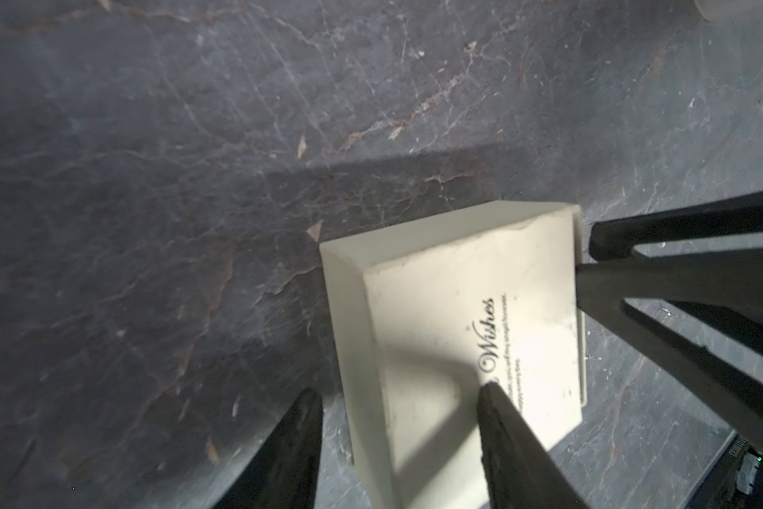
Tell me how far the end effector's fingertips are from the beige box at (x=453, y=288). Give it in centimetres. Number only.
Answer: 3.8
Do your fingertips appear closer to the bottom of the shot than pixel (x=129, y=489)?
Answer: no
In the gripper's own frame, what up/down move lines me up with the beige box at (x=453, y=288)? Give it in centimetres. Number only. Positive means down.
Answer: -3.3
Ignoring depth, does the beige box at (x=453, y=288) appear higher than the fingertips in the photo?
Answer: yes
